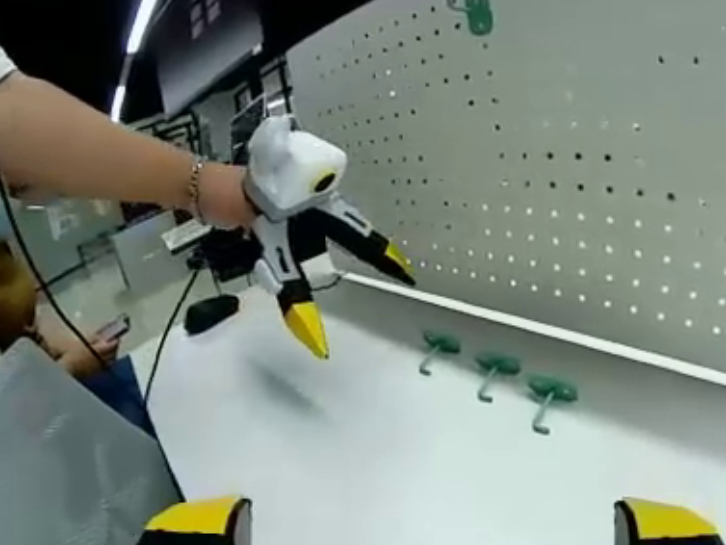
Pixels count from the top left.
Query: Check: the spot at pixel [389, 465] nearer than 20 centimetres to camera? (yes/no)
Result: No
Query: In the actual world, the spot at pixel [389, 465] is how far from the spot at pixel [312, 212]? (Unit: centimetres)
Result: 24.4 centimetres
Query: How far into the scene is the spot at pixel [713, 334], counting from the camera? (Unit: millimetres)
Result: 231 millimetres
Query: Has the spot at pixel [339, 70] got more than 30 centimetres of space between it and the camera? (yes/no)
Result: Yes
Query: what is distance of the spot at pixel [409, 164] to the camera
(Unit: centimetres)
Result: 44.3 centimetres
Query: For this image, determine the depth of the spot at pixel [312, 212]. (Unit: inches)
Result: 15.7 inches
